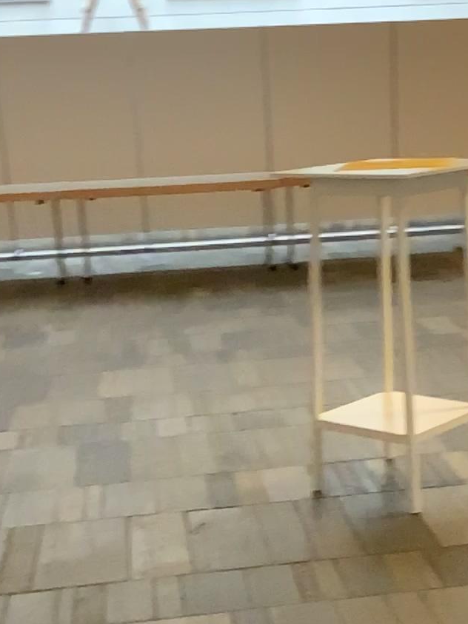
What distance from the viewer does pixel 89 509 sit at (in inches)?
173

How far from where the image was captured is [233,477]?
4.63 meters

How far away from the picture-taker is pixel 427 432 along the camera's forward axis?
4.89 metres

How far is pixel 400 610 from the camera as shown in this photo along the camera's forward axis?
333 centimetres

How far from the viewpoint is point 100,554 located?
395cm

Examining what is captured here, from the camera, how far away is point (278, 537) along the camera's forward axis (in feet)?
13.0
